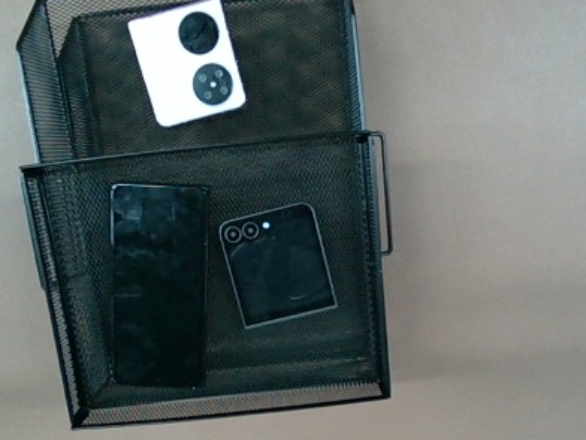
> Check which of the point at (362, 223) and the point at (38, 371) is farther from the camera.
the point at (38, 371)
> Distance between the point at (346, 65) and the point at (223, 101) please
140 millimeters
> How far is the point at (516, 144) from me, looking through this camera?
560 millimeters
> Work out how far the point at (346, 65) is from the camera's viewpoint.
554 millimeters
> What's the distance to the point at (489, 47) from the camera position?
551 millimeters
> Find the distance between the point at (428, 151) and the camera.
561 millimeters
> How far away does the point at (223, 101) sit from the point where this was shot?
476 millimeters
